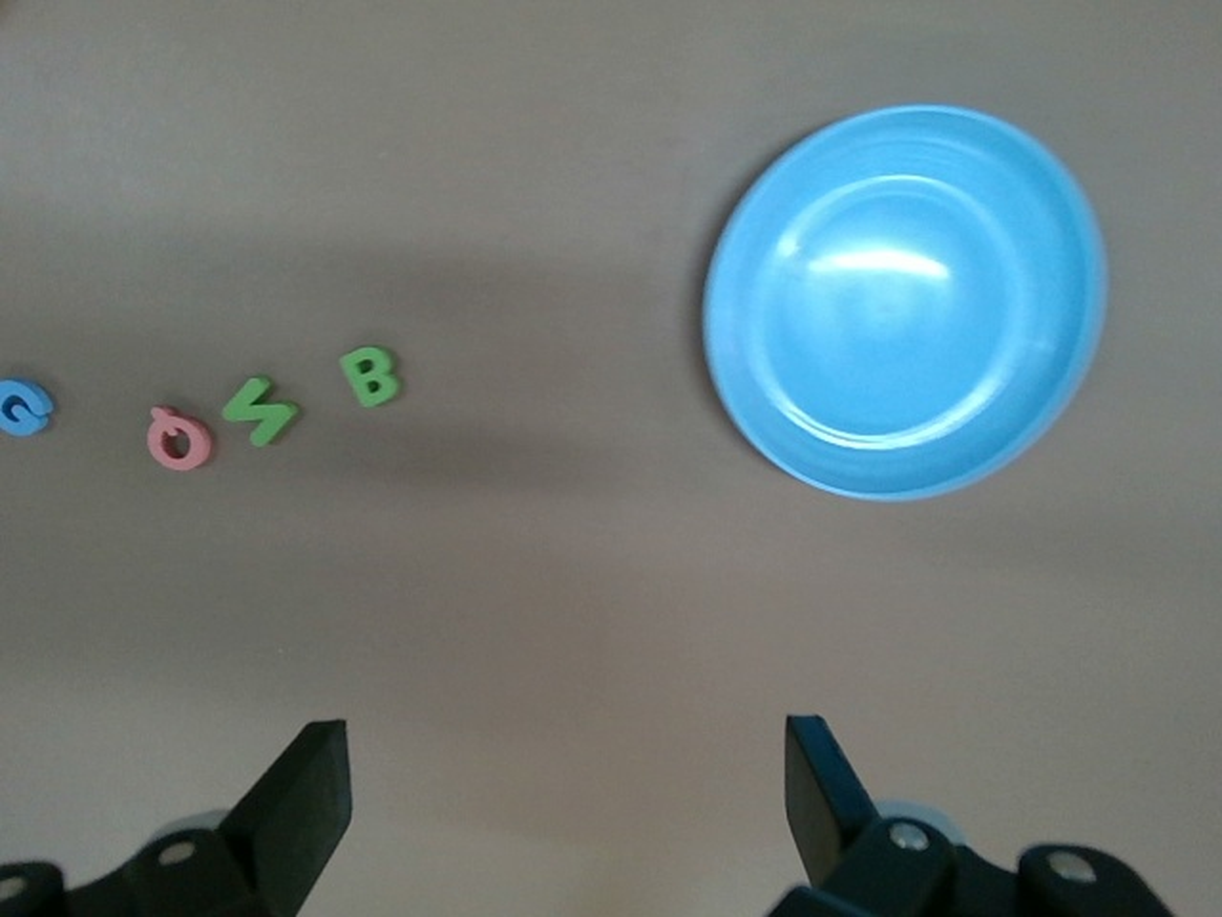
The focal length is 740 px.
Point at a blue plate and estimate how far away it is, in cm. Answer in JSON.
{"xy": [905, 295], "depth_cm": 38.9}
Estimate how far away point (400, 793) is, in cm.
49.2
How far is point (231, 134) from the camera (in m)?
0.38
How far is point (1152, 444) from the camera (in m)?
0.41
